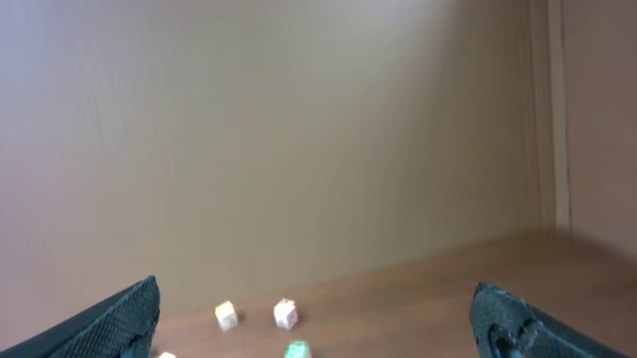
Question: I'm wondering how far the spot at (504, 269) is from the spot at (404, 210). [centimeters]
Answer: 21 centimeters

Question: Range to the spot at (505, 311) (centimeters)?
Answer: Maybe 8 centimeters.

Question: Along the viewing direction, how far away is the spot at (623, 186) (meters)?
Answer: Its depth is about 0.55 meters.

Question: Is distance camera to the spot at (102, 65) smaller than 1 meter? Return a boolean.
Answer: true

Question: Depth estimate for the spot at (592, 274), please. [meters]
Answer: About 0.52 meters from the camera.

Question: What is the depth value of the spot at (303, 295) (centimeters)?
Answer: About 65 centimeters.

